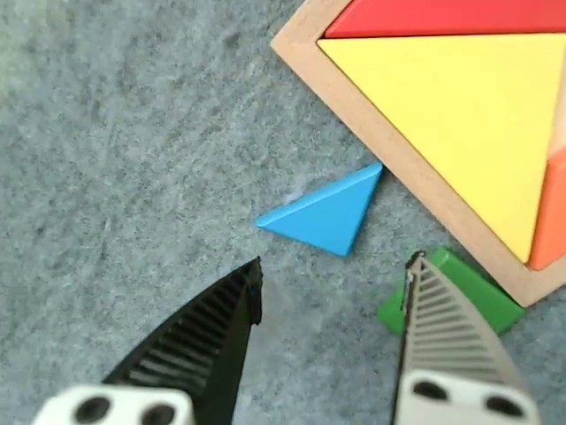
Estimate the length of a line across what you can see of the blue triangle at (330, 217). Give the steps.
Actual span ≈ 2.4 cm
Opposite edges: (317, 190), (347, 253)
Apparent span = √((347 − 317)² + (253 − 190)²) = 70 px
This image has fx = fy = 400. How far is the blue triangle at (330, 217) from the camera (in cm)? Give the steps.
Depth = focal length × actual span ÷ apparent span = 400 × 2.4 ÷ 70 = 13.7 cm
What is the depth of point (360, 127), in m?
0.123
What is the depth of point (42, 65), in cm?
13.9
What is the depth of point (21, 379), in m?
0.189
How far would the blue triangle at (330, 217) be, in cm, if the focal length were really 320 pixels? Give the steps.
Depth = focal length × actual span ÷ apparent span = 320 × 2.4 ÷ 70 = 11.0 cm
